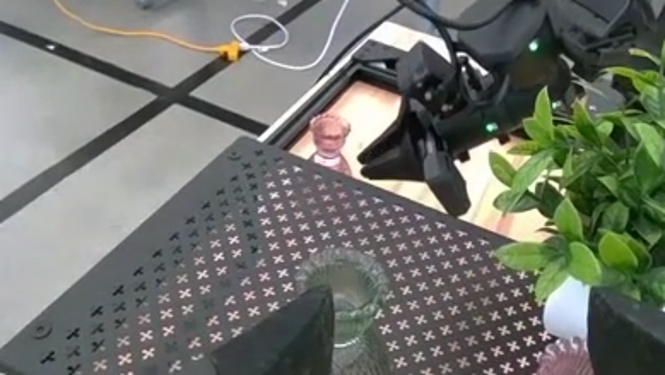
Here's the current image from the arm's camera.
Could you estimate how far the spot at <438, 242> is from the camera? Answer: 37.1cm, roughly.
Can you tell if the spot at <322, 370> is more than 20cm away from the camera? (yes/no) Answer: no
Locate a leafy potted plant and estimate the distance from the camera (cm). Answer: <648, 190>, 22.1cm
